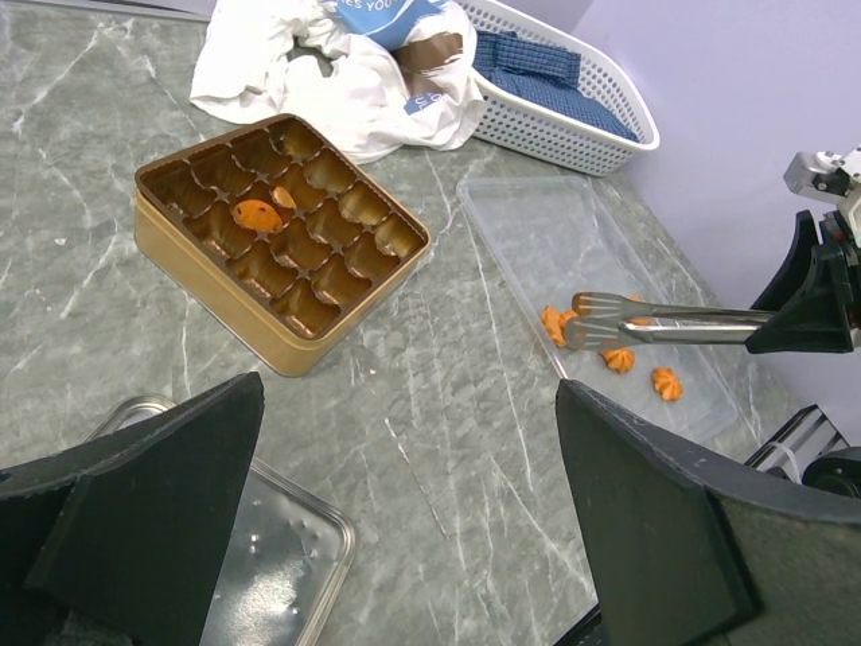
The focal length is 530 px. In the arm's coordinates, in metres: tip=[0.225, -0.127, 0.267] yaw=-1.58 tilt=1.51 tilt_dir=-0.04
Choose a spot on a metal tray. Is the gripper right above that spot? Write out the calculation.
Metal tray: pixel (291, 548)
Spot straight below the gripper: (248, 560)
Gap right in the image ~ 0.027 m
Gap up in the image ~ 0.010 m
Image right, in the arm's axes = (cos(yaw), sin(yaw)) = (cos(-1.58), sin(-1.58)) = (-0.009, -1.000)
Image up, in the arm's axes = (-sin(yaw), cos(yaw)) = (1.000, -0.009)
Move = gap right * image right + gap up * image up = 0.027 * (-0.009, -1.000) + 0.010 * (1.000, -0.009) = (0.010, -0.027) m
New position = tip + move = (0.225, -0.127) + (0.010, -0.027) = (0.235, -0.154) m
Distance to move = sqrt(0.010**2 + (-0.027)**2) = 0.029 m
Lined up (within 0.02 m)? 0.029 >= 0.02, so no
